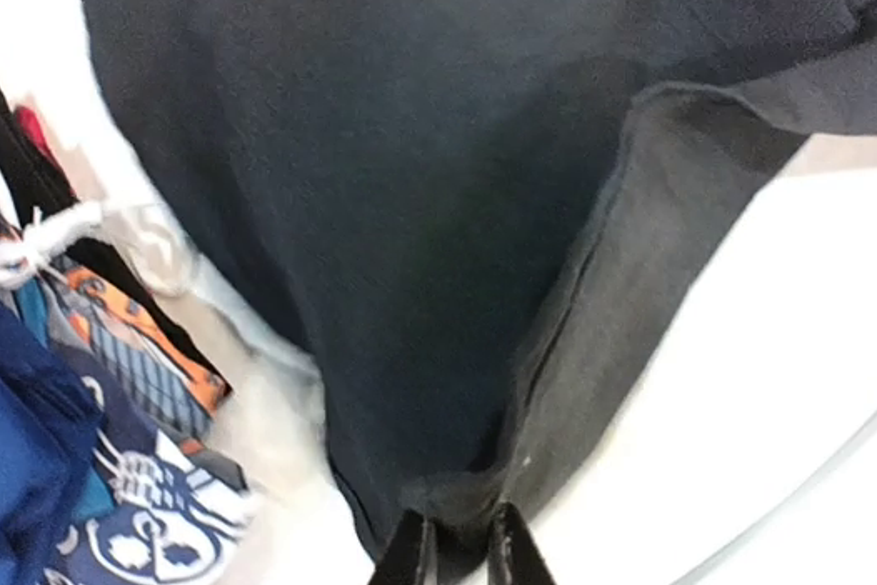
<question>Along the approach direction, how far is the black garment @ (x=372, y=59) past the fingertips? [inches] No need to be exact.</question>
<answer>7 inches.</answer>
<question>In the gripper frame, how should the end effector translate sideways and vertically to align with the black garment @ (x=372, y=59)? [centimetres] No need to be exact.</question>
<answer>Left 4 centimetres; up 6 centimetres.</answer>
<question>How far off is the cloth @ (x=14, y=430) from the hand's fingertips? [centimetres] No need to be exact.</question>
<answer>11 centimetres.</answer>
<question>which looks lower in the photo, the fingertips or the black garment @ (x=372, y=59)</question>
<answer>The fingertips.</answer>
